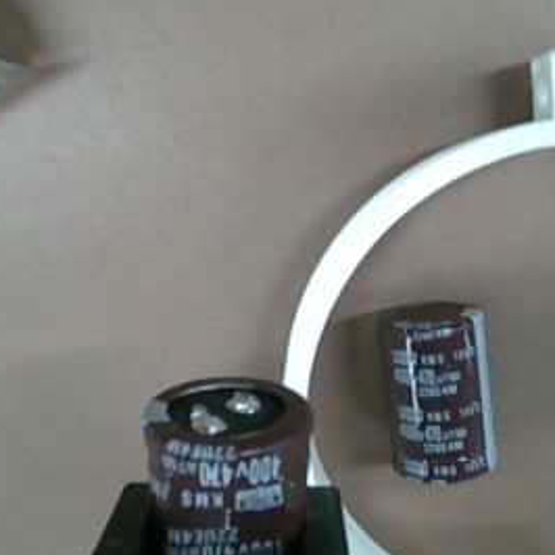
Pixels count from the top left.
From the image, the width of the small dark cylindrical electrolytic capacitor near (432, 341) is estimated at 3 centimeters.
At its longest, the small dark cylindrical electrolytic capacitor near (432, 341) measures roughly 5 centimeters.
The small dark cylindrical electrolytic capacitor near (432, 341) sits 22 centimeters from the camera.
